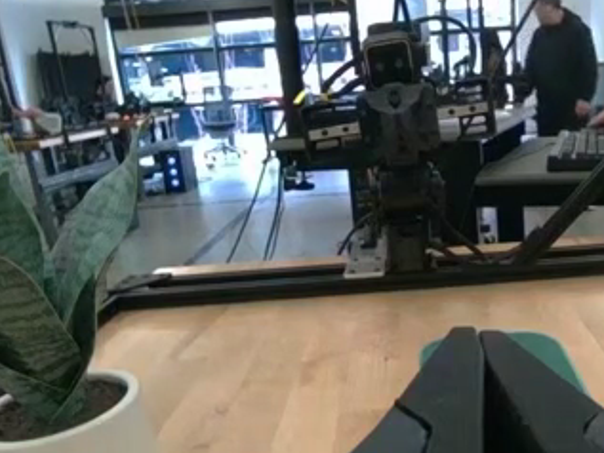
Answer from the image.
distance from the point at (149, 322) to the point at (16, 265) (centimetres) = 44
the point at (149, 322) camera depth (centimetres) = 76
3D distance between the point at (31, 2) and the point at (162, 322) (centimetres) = 506
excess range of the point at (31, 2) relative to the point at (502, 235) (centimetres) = 396
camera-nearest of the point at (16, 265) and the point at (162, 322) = point at (16, 265)
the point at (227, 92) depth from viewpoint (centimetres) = 520
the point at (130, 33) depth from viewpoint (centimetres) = 527
